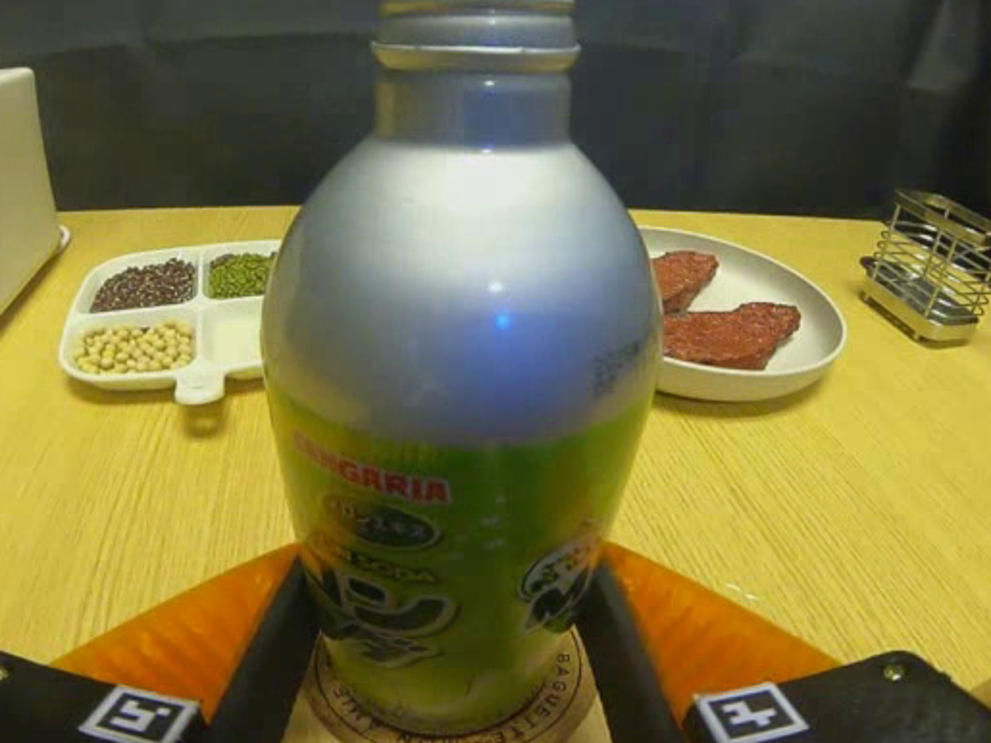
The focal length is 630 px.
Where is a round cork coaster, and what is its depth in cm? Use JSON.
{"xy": [514, 742], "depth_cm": 12.9}
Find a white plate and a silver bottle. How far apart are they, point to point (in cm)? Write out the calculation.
White plate: at (753, 280), depth ≈ 39.4 cm
Silver bottle: at (462, 314), depth ≈ 7.6 cm
Difference across the image ≈ 20.3 cm
Depth difference = 39.4 - 7.6 = 31.8 cm
Distance = √(difference across the image² + depth difference²) = √(20.3² + 31.8²) = 37.7 cm
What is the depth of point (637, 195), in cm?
68.5
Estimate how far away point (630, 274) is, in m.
0.087
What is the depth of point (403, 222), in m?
0.080
